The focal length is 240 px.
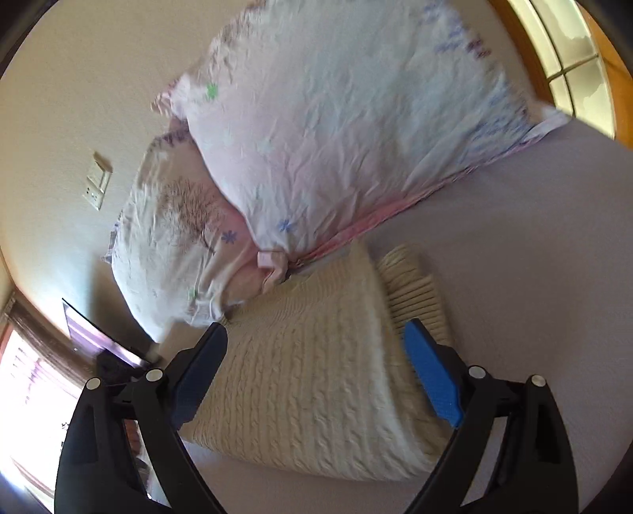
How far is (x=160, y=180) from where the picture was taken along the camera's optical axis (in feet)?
1.061

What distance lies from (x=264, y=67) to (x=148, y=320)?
0.556m

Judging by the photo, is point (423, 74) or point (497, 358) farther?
point (423, 74)

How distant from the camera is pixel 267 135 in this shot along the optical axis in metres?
0.222

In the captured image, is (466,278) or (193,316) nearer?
(466,278)

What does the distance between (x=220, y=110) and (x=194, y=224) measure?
0.185 meters

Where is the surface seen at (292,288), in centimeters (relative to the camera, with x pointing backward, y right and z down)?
(-31.4, -3.1, 3.8)

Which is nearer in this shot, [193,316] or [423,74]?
[423,74]

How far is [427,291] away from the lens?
0.175m

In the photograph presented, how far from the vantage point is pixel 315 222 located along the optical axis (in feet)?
0.927

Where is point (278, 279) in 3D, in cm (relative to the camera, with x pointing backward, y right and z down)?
(-34.3, -5.4, 3.0)

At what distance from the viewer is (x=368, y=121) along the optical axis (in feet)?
0.632

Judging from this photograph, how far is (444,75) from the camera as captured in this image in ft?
0.482

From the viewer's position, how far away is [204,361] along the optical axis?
0.086 m

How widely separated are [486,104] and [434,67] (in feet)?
0.215

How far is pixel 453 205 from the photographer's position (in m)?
0.216

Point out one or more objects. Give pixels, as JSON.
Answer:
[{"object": "ribbed band", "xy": [415, 293]}, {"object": "grey bed sheet", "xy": [534, 277]}, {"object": "sweater", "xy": [309, 380]}]

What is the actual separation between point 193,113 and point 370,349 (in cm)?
34.1
